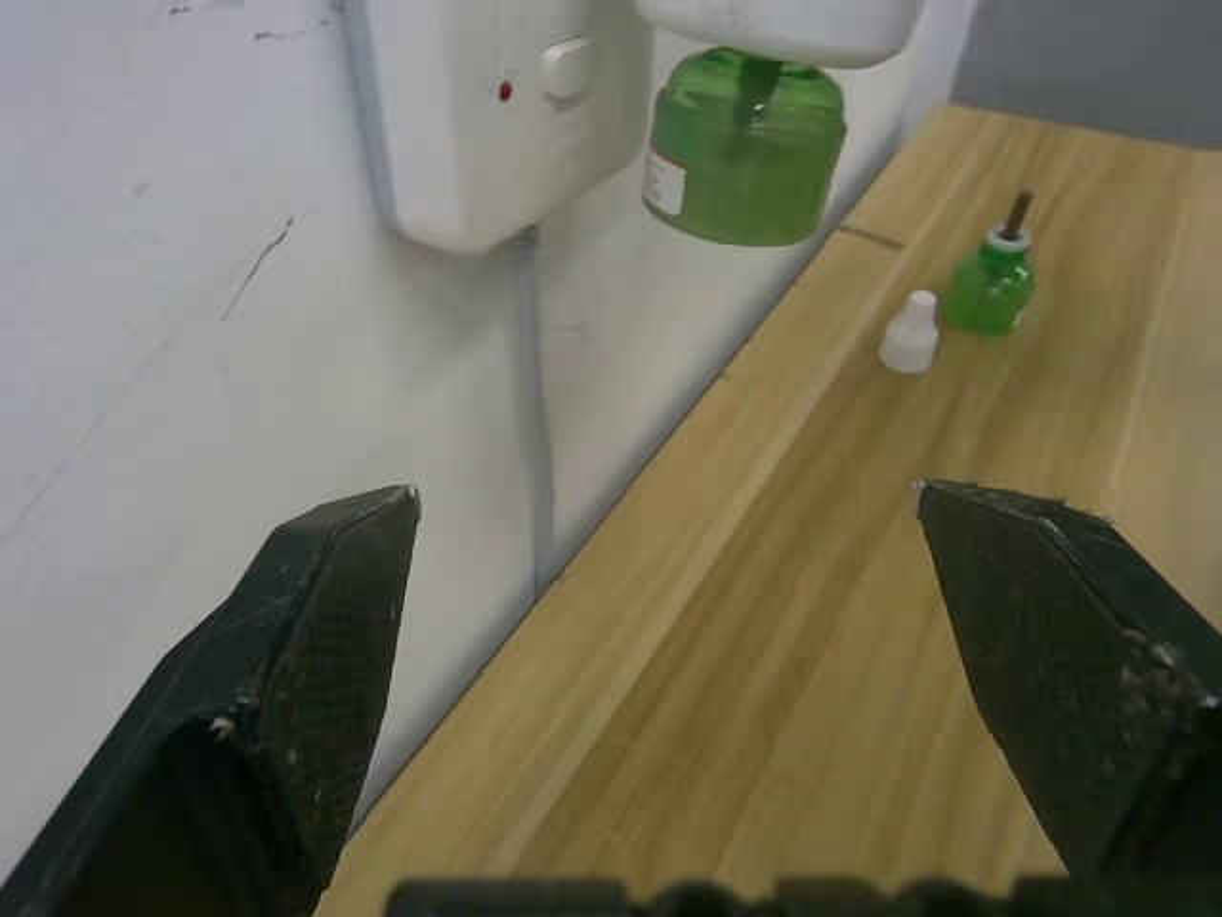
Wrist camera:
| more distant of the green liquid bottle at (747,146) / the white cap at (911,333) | The white cap. |
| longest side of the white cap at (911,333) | 4.5 centimeters. |
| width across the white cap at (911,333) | 2.8 centimeters. |
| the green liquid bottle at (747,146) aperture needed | 4.3 centimeters. |
